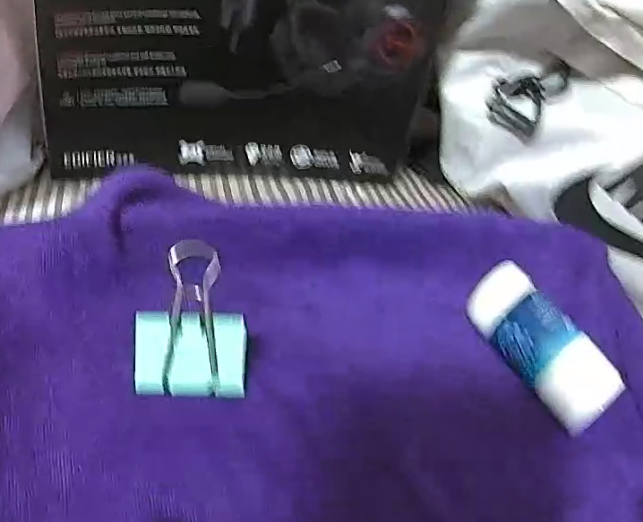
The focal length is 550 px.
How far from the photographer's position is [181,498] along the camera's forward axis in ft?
0.551

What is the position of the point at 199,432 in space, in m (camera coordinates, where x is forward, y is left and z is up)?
(0.189, 0.044, -0.062)

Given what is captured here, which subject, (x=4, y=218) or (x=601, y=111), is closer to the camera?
(x=4, y=218)

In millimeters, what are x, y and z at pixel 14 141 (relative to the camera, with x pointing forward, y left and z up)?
(262, 159, 74)

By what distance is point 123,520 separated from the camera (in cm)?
15.7

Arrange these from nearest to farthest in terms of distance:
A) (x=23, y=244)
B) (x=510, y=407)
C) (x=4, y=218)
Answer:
(x=23, y=244) → (x=510, y=407) → (x=4, y=218)

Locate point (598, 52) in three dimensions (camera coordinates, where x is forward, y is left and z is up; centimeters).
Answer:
(28.3, -16.7, 13.3)

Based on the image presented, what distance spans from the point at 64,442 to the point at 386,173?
0.252 m

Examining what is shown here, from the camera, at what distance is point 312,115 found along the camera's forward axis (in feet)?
1.011

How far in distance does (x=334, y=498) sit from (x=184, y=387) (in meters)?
0.070

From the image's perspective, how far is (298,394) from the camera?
8.34 inches

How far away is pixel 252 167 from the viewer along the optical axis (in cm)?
32.3

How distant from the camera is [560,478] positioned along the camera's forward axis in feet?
0.698

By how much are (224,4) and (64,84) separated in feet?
0.295

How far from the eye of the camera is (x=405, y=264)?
10.77 inches

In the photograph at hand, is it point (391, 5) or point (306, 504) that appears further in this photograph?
point (391, 5)

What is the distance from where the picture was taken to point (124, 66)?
259 mm

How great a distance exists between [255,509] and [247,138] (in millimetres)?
207

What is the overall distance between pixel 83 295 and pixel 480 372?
0.587 feet

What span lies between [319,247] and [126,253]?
8.7 cm

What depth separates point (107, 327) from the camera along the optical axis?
21.1cm

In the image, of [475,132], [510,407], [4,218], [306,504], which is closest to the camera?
[306,504]

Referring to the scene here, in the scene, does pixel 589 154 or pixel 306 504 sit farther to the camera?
pixel 589 154
